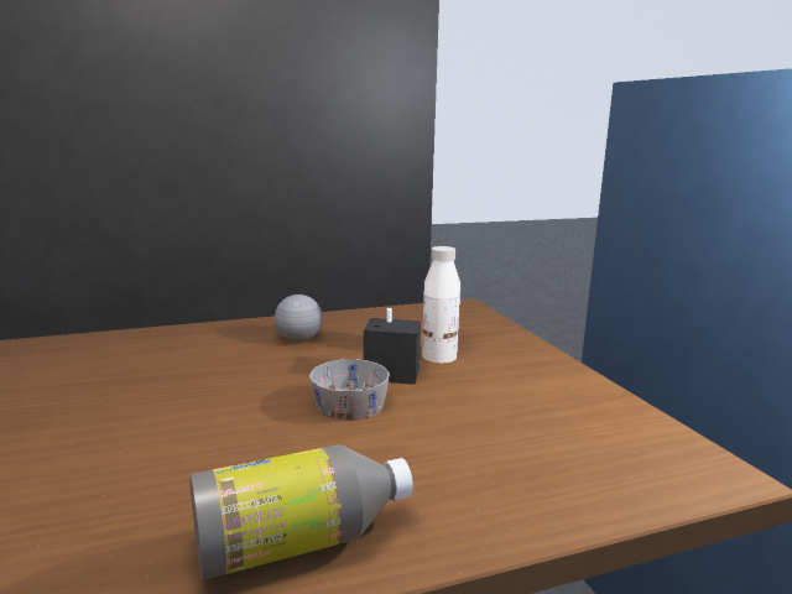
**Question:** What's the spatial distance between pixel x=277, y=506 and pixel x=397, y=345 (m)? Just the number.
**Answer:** 0.331

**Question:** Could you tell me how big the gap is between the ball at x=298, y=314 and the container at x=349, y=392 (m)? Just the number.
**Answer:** 0.142

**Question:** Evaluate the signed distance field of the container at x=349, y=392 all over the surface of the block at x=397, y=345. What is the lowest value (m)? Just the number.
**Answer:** 0.023

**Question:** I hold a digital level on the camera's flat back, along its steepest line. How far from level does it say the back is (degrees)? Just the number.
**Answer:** 74

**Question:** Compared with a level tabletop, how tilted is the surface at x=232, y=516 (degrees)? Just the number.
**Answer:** 53

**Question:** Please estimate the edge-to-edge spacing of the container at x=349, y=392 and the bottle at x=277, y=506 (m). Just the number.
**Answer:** 0.137

